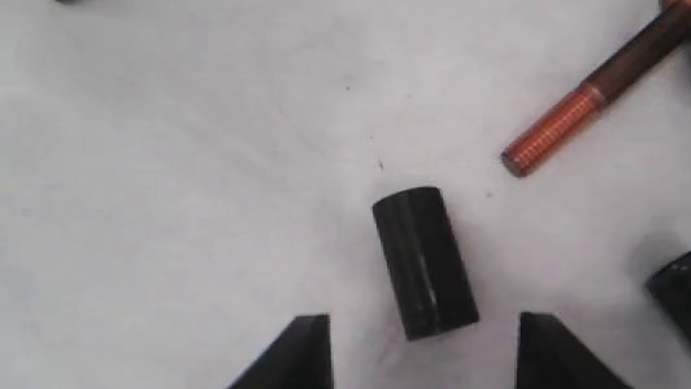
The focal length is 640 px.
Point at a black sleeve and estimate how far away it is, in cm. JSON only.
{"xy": [426, 260], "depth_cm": 15.5}
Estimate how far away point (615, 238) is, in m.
0.175
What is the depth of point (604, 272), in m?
0.173
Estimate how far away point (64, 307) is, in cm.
16.5
